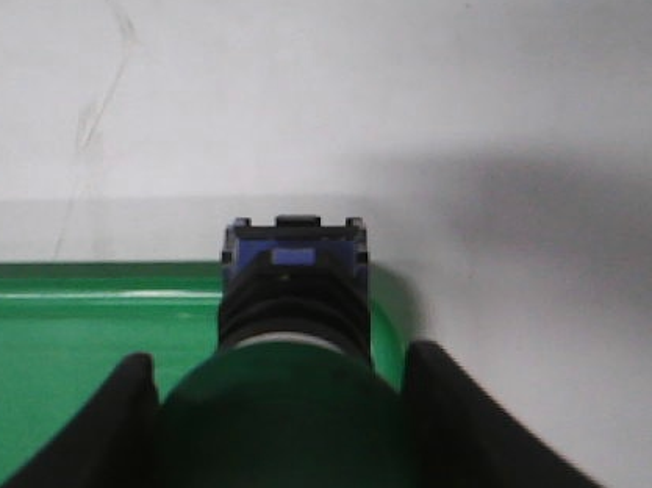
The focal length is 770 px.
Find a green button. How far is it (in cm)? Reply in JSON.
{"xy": [283, 474], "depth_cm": 10.2}
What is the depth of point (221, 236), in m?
0.28
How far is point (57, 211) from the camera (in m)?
0.29
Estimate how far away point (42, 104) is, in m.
0.29
